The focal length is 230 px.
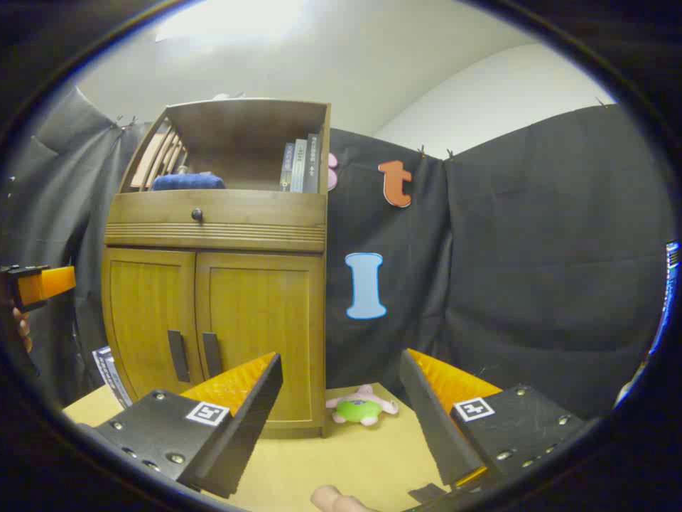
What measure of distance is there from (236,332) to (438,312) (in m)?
0.945

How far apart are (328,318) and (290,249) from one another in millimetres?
488

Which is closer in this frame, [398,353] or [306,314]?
[306,314]

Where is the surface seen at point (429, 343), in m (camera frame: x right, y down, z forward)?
(0.445, 0.495, 1.002)

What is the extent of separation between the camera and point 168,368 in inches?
13.83

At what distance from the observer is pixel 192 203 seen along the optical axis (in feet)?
1.377

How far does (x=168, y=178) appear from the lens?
423 millimetres

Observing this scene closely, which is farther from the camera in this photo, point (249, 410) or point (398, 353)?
point (398, 353)

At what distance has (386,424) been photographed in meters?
0.516

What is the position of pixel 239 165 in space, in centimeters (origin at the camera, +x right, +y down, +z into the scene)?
(-44.3, -45.2, 85.3)

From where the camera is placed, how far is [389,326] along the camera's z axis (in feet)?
3.102

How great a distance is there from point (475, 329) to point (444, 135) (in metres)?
1.551

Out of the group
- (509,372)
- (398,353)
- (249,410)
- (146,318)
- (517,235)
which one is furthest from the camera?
(398,353)

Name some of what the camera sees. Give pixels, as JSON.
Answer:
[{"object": "light wooden counter", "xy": [337, 455]}]

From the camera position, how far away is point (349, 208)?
0.981 meters

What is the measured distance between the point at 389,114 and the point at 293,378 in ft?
9.434

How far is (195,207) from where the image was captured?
42.2 centimetres

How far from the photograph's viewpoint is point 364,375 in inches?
34.51
